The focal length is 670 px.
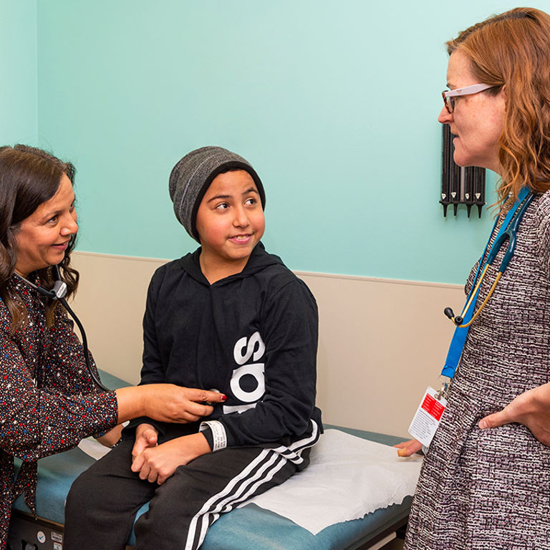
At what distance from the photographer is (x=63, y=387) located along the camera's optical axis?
174 centimetres

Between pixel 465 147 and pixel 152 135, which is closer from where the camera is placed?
pixel 465 147

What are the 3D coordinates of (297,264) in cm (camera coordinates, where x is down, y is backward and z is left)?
(-4, -230, -8)

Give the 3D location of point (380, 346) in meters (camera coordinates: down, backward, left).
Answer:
(0.23, -2.15, -0.34)

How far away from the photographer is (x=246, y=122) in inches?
92.6

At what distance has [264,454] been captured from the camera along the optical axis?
156 centimetres

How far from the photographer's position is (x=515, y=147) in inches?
41.2

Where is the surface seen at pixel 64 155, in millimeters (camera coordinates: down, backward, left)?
(-510, -2850, 897)

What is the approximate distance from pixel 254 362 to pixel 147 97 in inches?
54.1

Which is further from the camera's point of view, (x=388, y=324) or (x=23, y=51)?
(x=23, y=51)

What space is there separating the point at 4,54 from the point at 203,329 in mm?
1792

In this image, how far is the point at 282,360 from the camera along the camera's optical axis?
158cm

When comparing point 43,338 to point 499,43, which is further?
point 43,338

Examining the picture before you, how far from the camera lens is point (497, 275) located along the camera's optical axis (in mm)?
1066

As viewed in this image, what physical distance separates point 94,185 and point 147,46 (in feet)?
1.99

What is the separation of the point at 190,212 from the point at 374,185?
71 cm

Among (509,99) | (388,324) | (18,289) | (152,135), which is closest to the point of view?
(509,99)

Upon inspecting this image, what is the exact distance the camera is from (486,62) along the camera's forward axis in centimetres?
110

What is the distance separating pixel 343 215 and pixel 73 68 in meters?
1.39

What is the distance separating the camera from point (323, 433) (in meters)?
1.97

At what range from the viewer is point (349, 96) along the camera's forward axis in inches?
83.8

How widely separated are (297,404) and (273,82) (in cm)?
120

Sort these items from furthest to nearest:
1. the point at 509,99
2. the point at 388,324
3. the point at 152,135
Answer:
the point at 152,135 > the point at 388,324 > the point at 509,99
